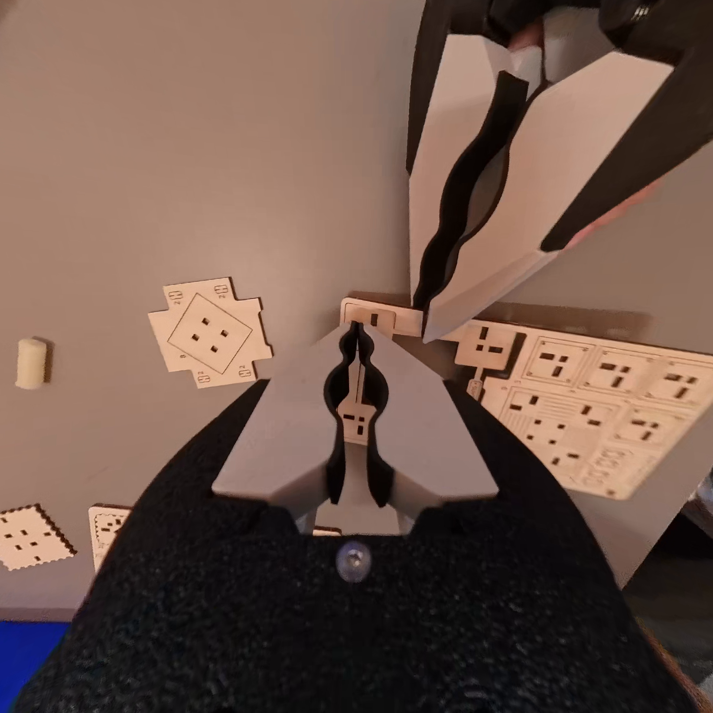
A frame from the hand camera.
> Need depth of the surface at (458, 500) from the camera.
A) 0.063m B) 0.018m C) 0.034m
A
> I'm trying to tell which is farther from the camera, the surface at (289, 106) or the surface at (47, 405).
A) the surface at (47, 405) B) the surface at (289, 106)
A
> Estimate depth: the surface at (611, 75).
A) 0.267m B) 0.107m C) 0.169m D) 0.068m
D
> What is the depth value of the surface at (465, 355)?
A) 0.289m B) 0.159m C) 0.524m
B
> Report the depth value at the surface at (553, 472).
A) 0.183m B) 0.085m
A
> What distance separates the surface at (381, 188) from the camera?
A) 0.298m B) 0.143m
B
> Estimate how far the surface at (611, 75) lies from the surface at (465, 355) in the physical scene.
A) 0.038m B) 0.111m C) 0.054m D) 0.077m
B
